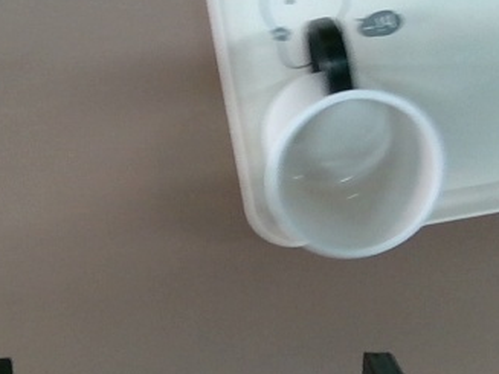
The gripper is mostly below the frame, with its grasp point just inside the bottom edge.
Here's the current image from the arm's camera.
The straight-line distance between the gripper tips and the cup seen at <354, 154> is 10 in.
